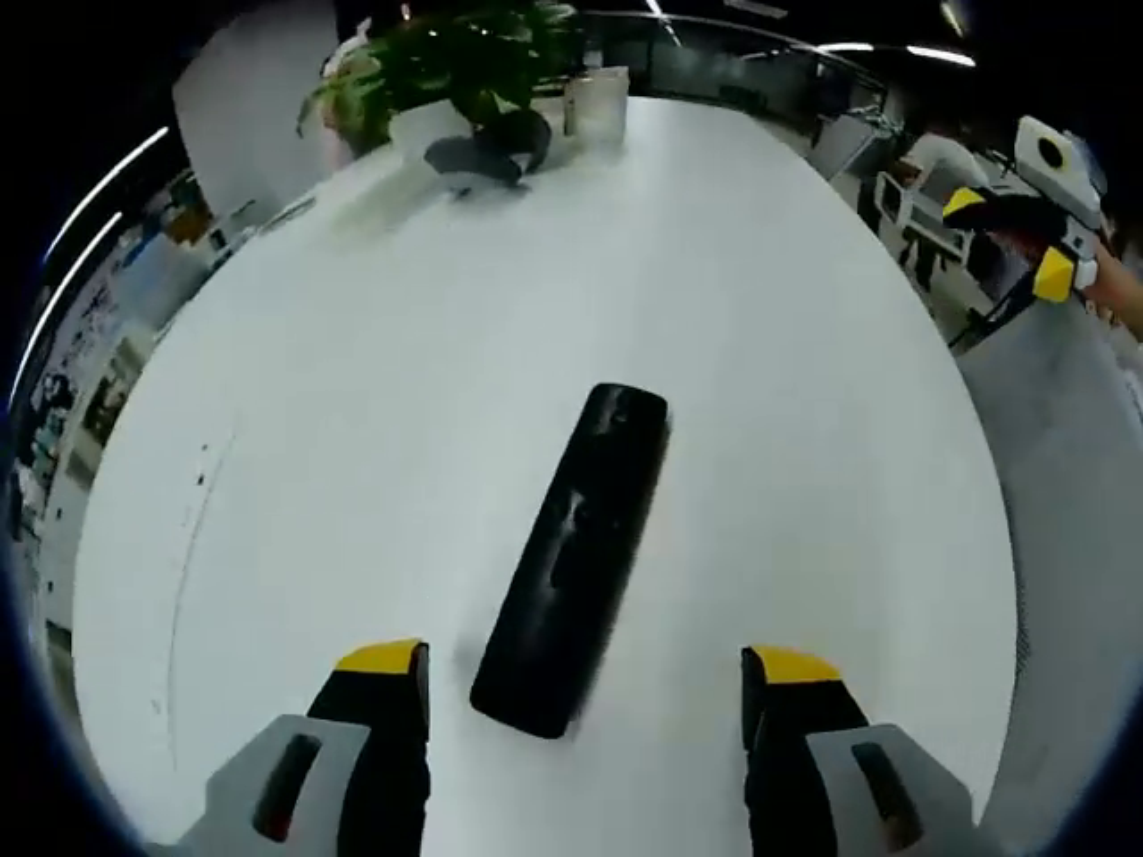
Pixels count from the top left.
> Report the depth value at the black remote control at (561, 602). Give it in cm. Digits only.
13.0
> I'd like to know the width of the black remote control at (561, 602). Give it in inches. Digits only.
1.6
